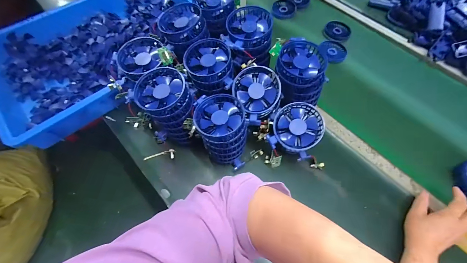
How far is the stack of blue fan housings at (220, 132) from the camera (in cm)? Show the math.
Endpoints: (209, 95), (242, 166)
Actual size ≈ 15.8 cm
Size in the image = √((242 − 209)² + (166 − 95)²) = 78 px
Focal length ≈ 200 px
Distance from the camera = focal length × actual size / size in the image = 200 × 15.8 / 78 = 40.5 cm
